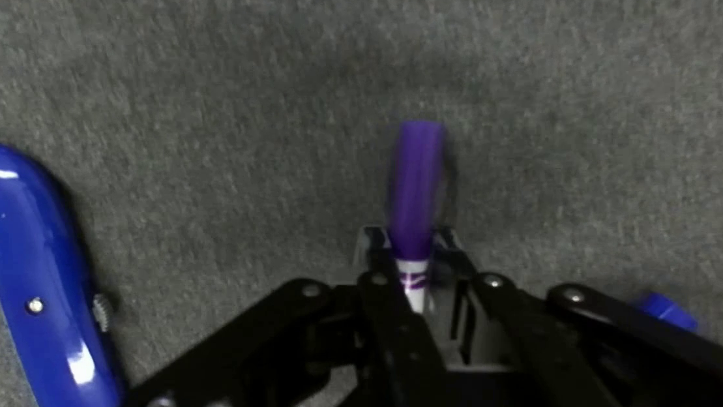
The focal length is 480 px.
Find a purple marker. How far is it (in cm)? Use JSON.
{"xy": [418, 173], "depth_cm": 15.4}
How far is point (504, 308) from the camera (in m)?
0.110
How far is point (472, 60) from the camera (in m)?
0.158
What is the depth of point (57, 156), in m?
0.164
